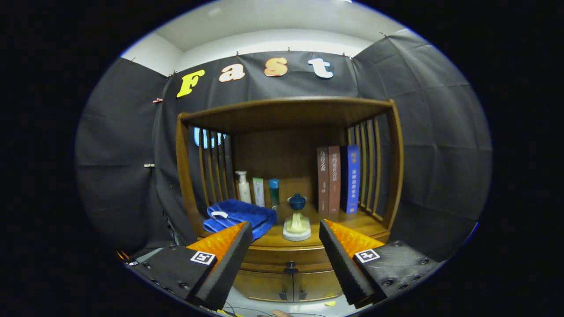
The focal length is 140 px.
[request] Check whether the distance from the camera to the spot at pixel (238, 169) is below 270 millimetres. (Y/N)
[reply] N
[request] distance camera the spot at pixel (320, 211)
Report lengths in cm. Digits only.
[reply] 47.2
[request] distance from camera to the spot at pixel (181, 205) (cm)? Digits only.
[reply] 97.1
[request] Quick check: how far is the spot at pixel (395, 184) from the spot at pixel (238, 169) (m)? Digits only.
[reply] 0.615
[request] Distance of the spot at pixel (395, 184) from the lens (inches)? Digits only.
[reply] 10.8
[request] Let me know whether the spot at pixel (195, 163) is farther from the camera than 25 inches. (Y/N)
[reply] Y
